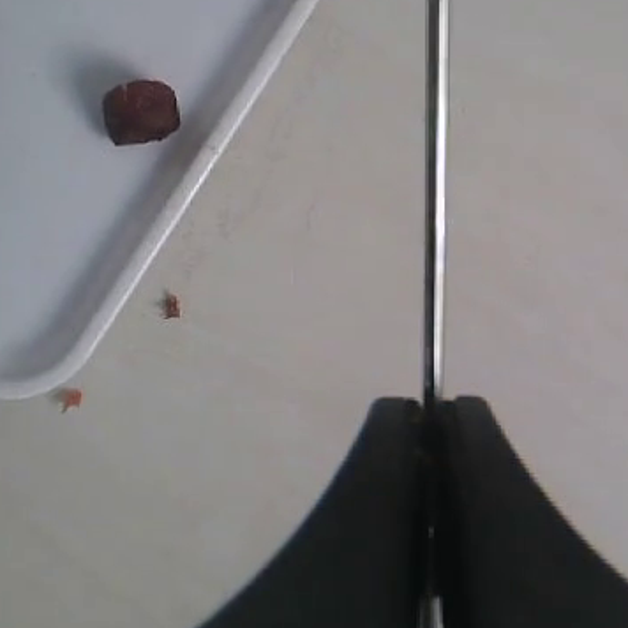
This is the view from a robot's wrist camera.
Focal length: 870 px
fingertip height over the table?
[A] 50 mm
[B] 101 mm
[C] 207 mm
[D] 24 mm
[C]
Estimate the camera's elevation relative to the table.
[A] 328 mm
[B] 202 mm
[A]
